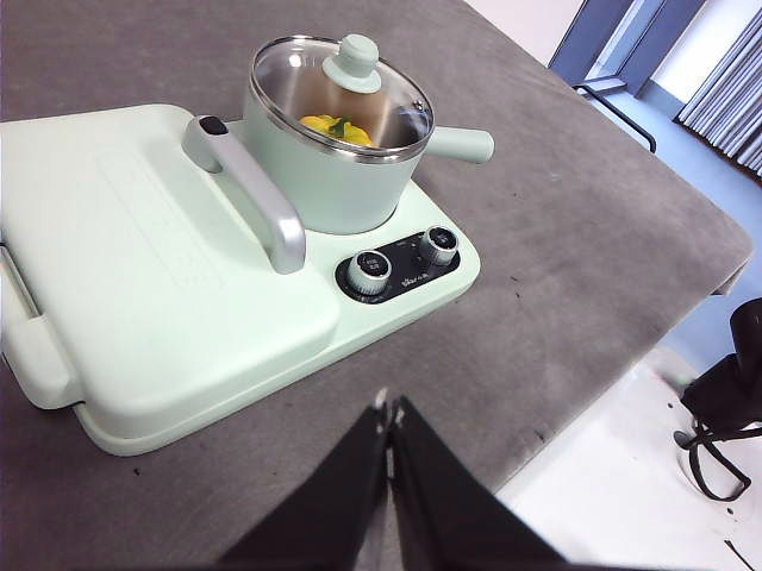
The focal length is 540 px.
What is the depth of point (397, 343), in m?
0.48
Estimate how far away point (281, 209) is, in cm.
36.1
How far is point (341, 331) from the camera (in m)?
0.40
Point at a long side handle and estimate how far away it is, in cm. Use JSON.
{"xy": [212, 148], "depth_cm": 38.3}
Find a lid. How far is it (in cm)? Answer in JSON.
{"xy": [305, 76], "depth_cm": 45.1}
